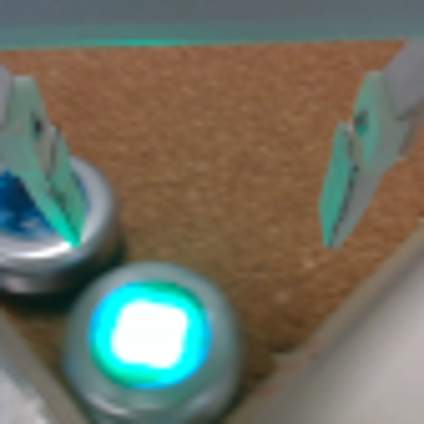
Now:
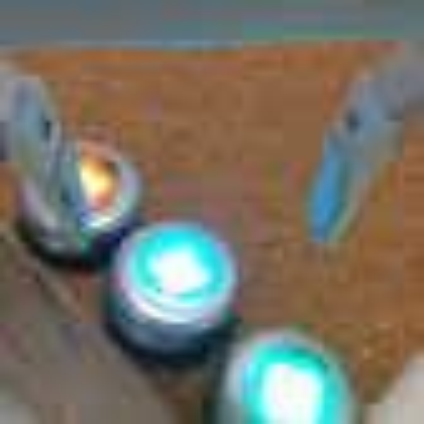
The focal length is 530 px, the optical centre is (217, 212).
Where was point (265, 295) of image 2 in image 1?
[170, 238]
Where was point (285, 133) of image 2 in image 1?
[220, 68]
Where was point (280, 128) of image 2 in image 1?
[215, 63]
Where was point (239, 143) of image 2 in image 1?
[166, 82]
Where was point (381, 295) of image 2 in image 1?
[310, 232]
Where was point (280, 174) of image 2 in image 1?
[208, 110]
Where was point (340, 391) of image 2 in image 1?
[215, 331]
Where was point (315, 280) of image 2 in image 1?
[233, 219]
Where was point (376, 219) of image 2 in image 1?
[316, 151]
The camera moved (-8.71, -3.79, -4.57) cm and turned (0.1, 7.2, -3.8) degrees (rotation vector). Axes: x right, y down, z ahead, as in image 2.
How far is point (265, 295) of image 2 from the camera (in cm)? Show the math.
Same point in image 1: (170, 238)
Lens distortion: small
Without the rotation = (170, 238) rotated by (-0.1, -7.2, 3.8) degrees = (100, 234)
Disparity in x = 100 - 265 = -165 px
Pixels from centre = 100 - 217 = -117 px
Depth = (focal length * move right - pixels from centre * move ahead) / disparity = (530 * (-8.71) - (-117) * (-4.57)) / (-165) = (-4616.3 - 534.69) / (-165) = -5150.99 / (-165) = 31.2 cm
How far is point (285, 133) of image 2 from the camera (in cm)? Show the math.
Same point in image 1: (220, 68)
Lens distortion: small
Without the rotation = (220, 68) rotated by (-0.1, -7.2, 3.8) degrees = (163, 66)
Disparity in x = 163 - 285 = -122 px
Pixels from centre = 163 - 217 = -54 px
Depth = (focal length * move right - pixels from centre * move ahead) / disparity = (530 * (-8.71) - (-54) * (-4.57)) / (-122) = (-4616.3 - 246.78) / (-122) = -4863.08 / (-122) = 39.9 cm
